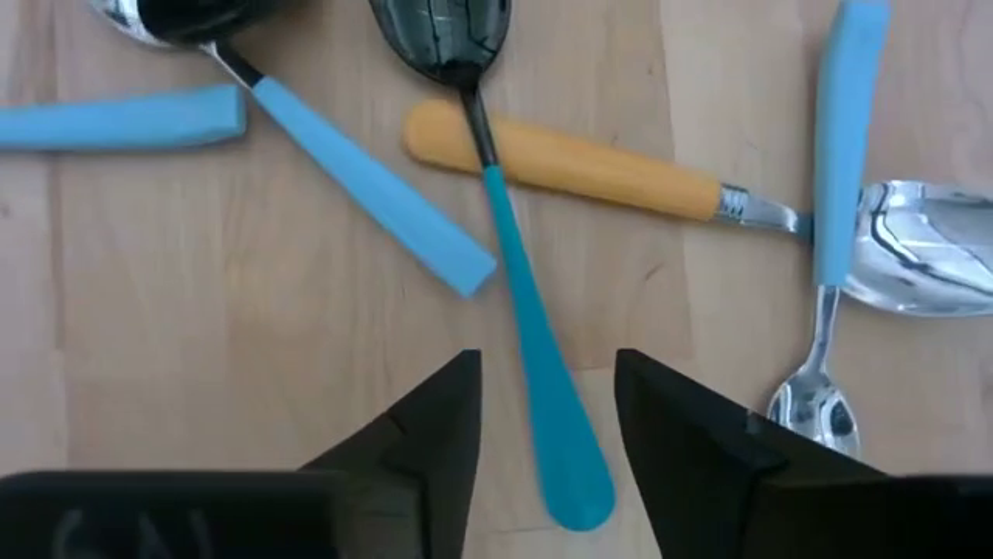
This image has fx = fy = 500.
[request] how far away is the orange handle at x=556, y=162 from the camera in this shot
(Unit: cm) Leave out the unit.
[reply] 14.7
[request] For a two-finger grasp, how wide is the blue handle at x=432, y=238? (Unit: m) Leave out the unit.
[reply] 0.013
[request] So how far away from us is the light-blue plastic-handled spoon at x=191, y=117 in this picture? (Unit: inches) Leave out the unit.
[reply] 5.5
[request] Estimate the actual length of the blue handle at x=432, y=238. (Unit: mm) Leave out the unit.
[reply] 87
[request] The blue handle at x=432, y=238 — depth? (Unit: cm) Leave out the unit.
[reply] 14.3
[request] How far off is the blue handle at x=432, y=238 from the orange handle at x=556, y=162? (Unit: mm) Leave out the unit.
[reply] 43
